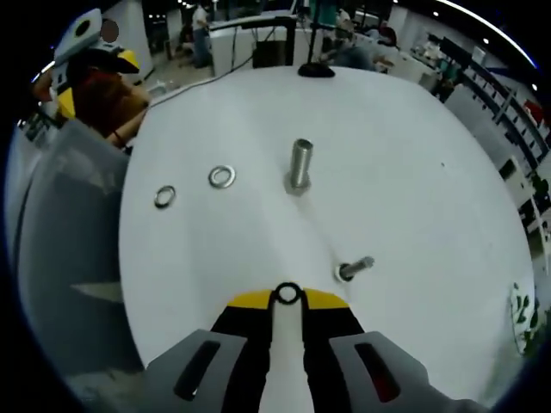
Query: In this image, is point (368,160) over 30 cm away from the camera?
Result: Nope
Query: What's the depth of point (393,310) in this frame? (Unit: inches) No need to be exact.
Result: 6 in
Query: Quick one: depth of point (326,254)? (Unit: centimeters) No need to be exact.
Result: 18 cm
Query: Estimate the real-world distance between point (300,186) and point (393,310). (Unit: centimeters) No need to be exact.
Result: 18 cm
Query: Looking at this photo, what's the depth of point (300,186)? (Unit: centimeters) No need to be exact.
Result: 20 cm
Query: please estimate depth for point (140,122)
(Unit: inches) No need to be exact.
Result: 18 in
